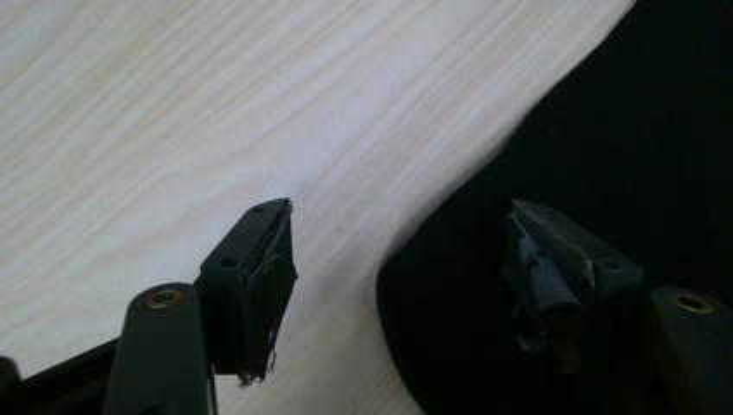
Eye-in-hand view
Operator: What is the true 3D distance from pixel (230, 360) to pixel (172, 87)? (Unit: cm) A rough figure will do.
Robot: 12 cm.
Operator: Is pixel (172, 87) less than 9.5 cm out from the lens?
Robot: No.
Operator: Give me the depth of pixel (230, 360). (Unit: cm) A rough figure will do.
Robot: 7 cm.
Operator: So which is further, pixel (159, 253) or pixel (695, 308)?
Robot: Pixel (159, 253).
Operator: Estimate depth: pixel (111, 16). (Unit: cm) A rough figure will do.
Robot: 16 cm.
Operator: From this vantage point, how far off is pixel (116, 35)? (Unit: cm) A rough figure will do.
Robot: 16 cm.
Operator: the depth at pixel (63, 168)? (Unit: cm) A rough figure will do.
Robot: 14 cm.
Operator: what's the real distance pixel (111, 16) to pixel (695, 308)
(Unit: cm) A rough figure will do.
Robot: 21 cm.
